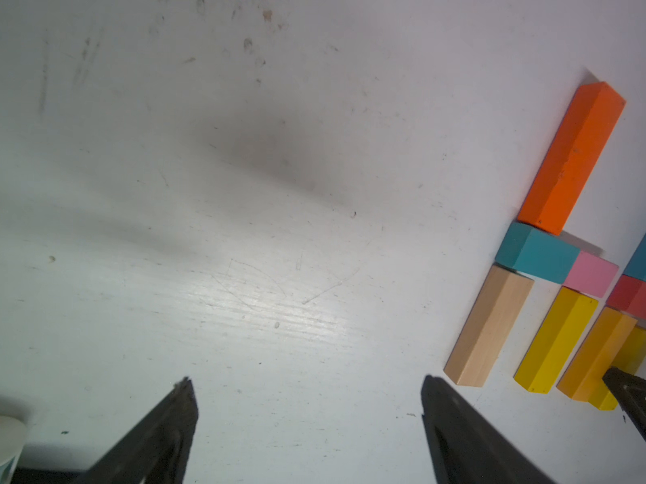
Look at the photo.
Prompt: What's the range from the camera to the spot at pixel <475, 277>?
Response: 19.9 cm

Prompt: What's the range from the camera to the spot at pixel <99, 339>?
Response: 13.3 cm

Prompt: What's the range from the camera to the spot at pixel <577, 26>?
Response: 16.5 cm

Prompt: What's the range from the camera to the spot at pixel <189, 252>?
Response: 13.5 cm

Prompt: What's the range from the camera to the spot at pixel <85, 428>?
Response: 14.4 cm

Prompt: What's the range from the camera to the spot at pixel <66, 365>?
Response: 13.2 cm

